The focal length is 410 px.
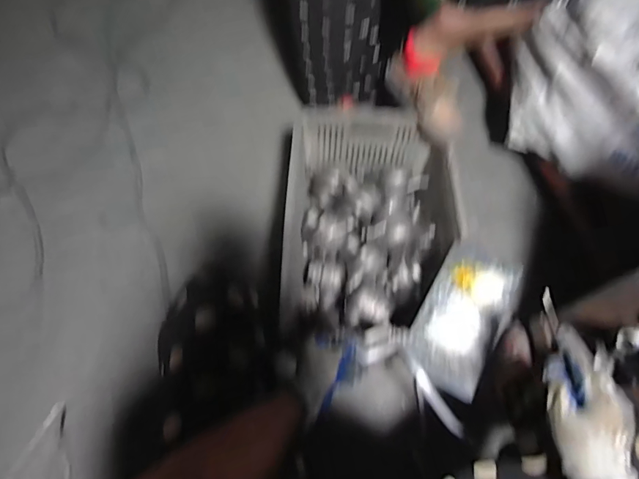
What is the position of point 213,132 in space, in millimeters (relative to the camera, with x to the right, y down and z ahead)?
(-296, -300, 1148)

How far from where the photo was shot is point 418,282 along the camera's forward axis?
786mm

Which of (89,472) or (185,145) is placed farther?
(185,145)

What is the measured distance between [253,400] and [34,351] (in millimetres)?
664

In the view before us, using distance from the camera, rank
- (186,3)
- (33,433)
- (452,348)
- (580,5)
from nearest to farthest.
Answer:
(452,348) < (580,5) < (33,433) < (186,3)

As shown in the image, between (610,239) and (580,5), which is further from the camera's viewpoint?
(610,239)

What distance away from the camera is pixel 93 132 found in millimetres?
1127

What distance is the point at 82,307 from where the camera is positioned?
93.9cm

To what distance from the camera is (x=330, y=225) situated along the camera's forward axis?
82.7 cm

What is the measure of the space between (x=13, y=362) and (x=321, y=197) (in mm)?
744

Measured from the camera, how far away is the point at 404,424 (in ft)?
2.731

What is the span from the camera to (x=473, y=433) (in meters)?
0.777

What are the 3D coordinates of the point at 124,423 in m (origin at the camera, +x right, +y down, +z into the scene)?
(-0.388, 0.367, 0.816)

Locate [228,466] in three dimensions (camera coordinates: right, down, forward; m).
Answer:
(-0.091, 0.229, 0.415)

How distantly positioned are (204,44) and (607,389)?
1422mm

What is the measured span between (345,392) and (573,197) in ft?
2.182

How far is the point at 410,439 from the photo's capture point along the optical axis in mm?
819

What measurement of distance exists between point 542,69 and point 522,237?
0.401 m

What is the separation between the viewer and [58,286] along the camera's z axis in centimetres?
95.1

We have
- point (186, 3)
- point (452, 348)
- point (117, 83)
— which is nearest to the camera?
point (452, 348)

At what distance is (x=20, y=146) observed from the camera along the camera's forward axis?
1.086 metres

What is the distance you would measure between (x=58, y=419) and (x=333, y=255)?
64.3 cm
